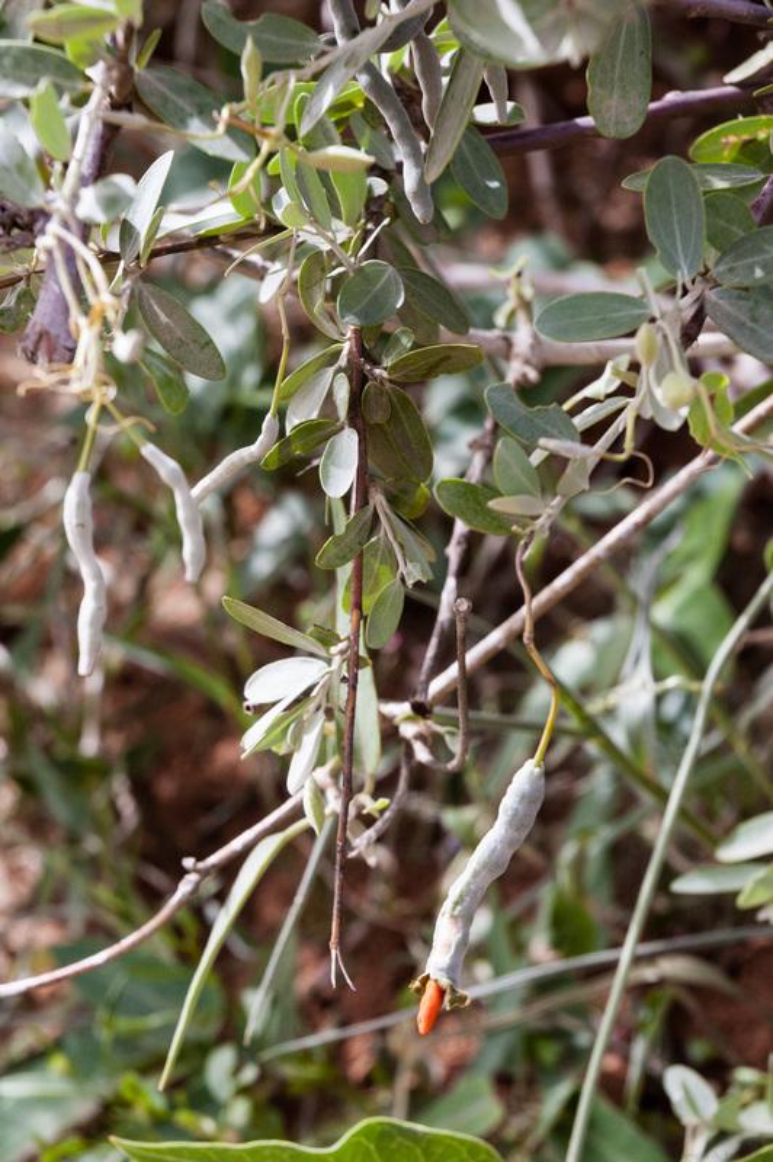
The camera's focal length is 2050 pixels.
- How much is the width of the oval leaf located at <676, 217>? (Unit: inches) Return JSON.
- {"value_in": 0.4}
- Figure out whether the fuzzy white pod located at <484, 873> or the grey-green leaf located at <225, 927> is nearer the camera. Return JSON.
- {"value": "fuzzy white pod"}
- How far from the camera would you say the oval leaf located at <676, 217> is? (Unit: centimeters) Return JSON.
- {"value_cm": 32.4}
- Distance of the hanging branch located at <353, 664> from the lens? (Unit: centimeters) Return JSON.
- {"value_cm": 34.1}
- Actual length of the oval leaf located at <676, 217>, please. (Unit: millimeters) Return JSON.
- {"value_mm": 19}
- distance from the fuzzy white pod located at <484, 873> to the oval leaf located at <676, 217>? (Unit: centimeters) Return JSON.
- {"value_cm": 10.8}
